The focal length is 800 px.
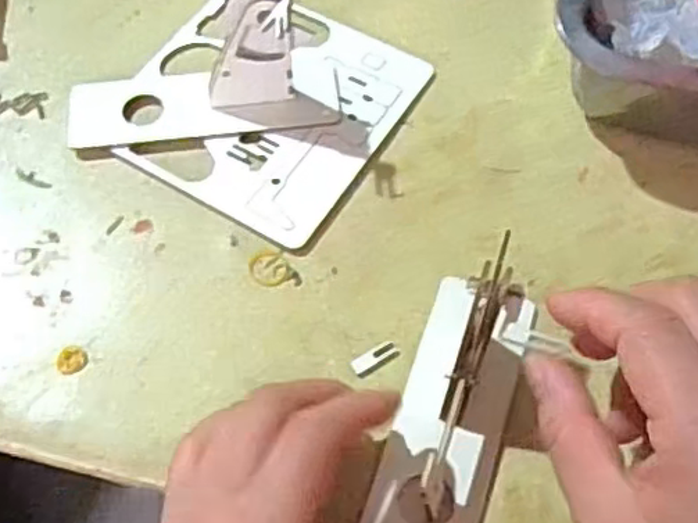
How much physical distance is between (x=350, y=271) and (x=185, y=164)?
107 mm

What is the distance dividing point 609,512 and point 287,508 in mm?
106

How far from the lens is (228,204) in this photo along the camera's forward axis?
1.341ft

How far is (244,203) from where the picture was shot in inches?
16.11

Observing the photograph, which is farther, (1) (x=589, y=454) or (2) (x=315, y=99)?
(2) (x=315, y=99)

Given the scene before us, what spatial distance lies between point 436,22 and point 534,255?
162 mm

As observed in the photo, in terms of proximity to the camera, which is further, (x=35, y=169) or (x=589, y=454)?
(x=35, y=169)

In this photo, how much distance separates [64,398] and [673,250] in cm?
30.0

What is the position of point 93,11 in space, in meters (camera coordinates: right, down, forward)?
(-0.156, -0.152, 0.479)

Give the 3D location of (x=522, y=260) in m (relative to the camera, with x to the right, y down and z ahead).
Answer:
(0.085, -0.001, 0.399)

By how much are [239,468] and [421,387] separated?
0.101 m

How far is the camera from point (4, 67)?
459mm

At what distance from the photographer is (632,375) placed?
0.854 ft

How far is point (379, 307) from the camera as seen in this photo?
0.387 m

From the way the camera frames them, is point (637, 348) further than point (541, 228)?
No

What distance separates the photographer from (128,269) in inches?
15.42

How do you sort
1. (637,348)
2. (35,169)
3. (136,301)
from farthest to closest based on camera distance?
(35,169), (136,301), (637,348)

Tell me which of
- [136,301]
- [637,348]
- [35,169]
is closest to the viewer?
[637,348]

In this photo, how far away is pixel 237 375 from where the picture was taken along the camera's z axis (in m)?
0.368

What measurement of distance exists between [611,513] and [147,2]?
0.387 metres

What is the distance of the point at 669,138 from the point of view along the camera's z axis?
1.406 ft

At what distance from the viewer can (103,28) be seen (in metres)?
0.473

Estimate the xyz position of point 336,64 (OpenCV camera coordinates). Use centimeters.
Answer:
(-0.7, -11.2, 45.5)
